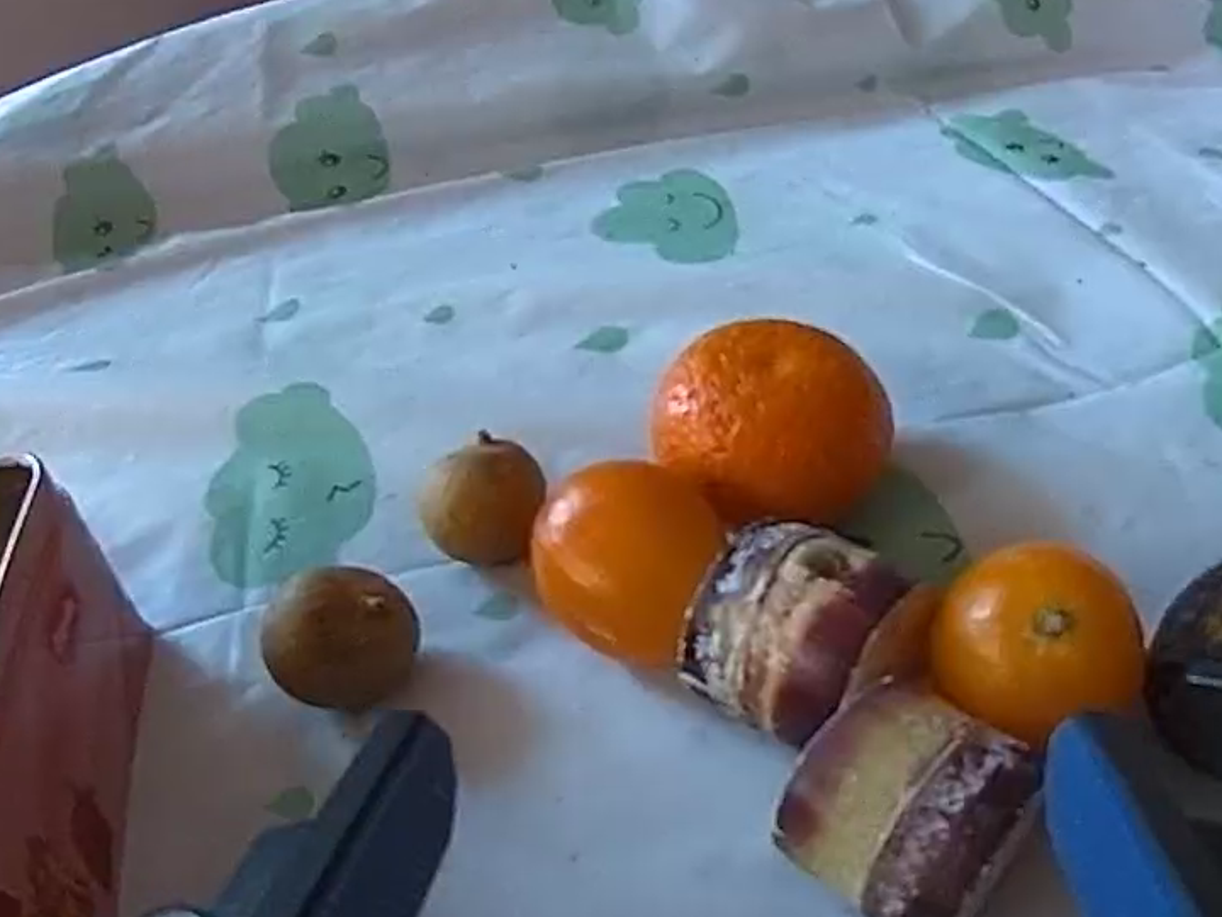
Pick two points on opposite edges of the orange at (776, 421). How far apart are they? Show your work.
Real size ≈ 4.6 cm
Edge pixels: (650, 419), (891, 423)
Size in the image = √((891 − 650)² + (423 − 419)²) = 241 px
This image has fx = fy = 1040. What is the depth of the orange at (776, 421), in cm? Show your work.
Depth = focal length × real size / size in the image = 1040 × 4.6 / 241 = 19.9 cm
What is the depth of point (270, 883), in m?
0.08
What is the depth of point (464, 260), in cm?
29.8
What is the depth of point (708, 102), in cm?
36.0
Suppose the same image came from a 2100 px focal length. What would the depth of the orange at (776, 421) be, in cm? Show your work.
Depth = focal length × real size / size in the image = 2100 × 4.6 / 241 = 40.1 cm
